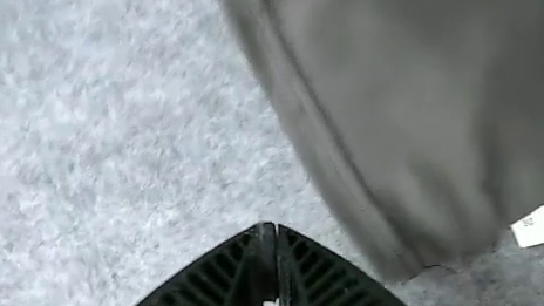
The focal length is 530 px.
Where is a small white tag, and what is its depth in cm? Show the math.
Pixel: (535, 230)
Edges: (528, 215), (537, 244)
Apparent span = sqrt((537 - 528)**2 + (244 - 215)**2) = 30 px
Real span ~ 1.4 cm
Distance = focal length * real span / apparent span = 530 * 1.4 / 30 = 24.7 cm
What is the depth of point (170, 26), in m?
0.224
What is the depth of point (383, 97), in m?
0.224
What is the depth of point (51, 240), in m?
0.250
